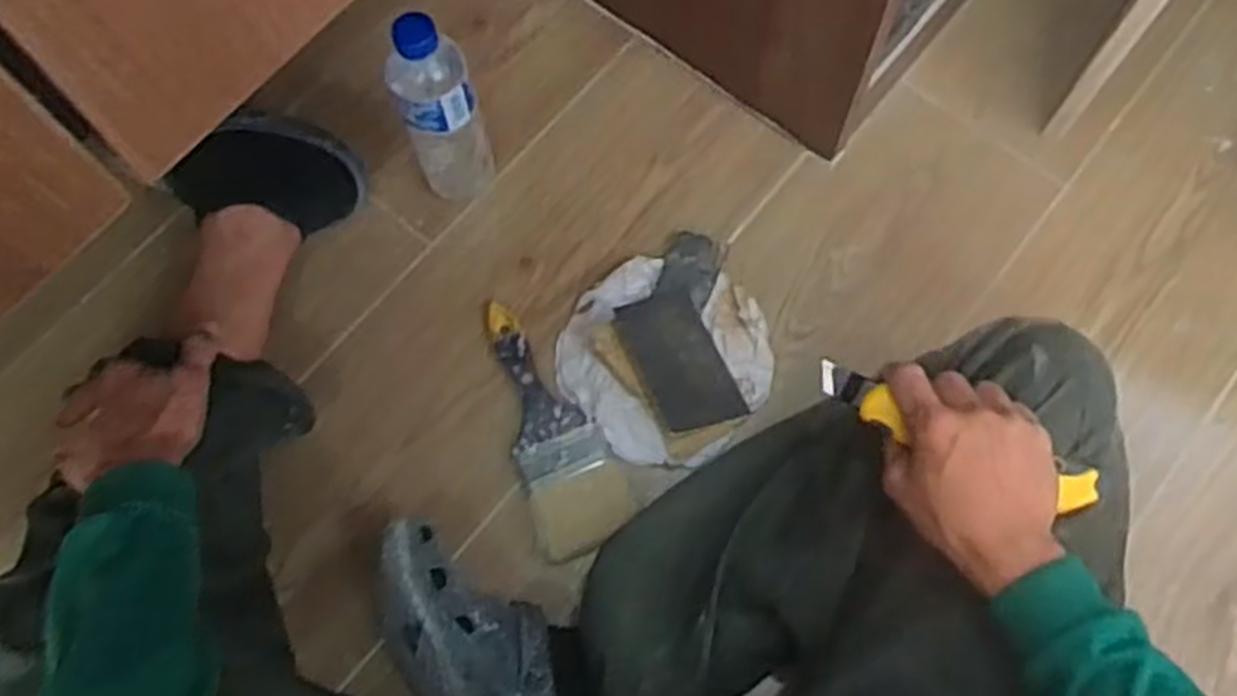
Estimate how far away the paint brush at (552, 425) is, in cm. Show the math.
Opposite edges: (494, 300), (569, 560)
Real size across the line of sight ≈ 21.9 cm
Size in pixels = √((569 − 494)² + (560 − 300)²) = 271 px
Focal length ≈ 970 px
Depth = focal length × real size ÷ size in pixels = 970 × 21.9 ÷ 271 = 78.4 cm
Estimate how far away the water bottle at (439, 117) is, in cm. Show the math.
Opposite edges: (401, 13), (477, 196)
Real size across the line of sight ≈ 16.1 cm
Size in pixels = √((477 − 401)² + (196 − 13)²) = 198 px
Depth = focal length × real size ÷ size in pixels = 970 × 16.1 ÷ 198 = 78.9 cm
